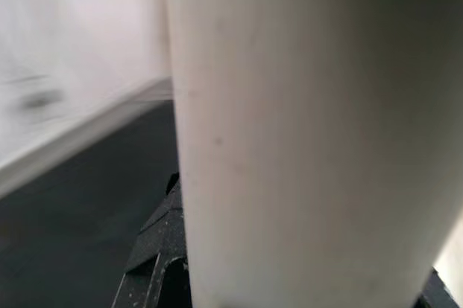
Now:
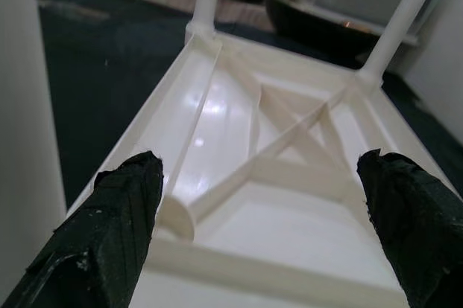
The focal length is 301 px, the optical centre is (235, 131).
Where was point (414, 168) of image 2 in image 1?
on the gripper
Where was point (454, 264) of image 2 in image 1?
on the gripper
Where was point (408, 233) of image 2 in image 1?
on the gripper
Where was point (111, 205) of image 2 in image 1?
on the gripper
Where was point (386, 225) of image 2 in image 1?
on the gripper
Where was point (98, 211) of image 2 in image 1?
on the gripper
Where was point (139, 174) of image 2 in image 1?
on the gripper
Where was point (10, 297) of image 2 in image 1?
on the gripper
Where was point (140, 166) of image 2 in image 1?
on the gripper
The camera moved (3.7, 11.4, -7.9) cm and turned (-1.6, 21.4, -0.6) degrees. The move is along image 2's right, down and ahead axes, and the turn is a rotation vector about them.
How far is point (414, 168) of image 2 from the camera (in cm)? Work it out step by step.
Match in image 1: it moves with the camera, so can't triangulate
Depth by eye ≈ 8.3 cm
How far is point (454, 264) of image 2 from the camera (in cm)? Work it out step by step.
Match in image 1: it moves with the camera, so can't triangulate
Depth by eye ≈ 6.1 cm
